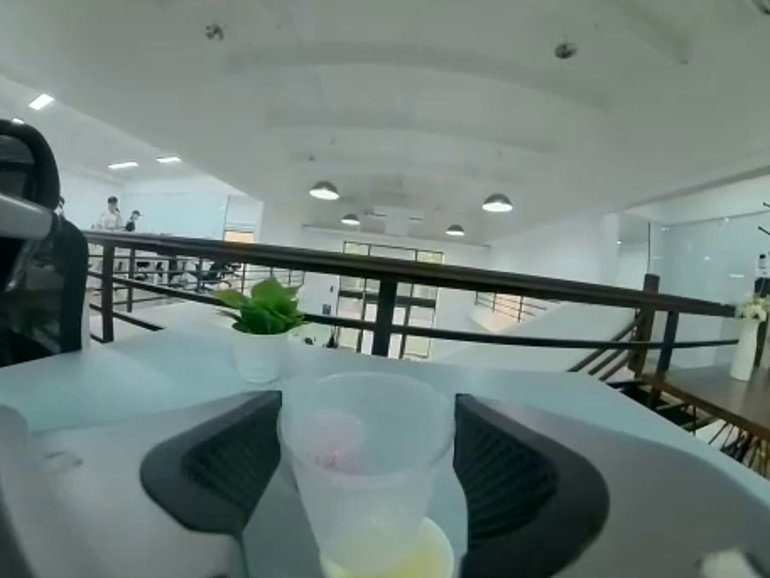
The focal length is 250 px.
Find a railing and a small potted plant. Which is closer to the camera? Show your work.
Railing: at (201, 254), depth ≈ 91.5 cm
Small potted plant: at (264, 316), depth ≈ 42.7 cm
Comparison: 42.7 < 91.5
Answer: small potted plant
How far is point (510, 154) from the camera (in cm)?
439.2
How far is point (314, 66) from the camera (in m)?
2.942
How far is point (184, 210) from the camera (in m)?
5.666
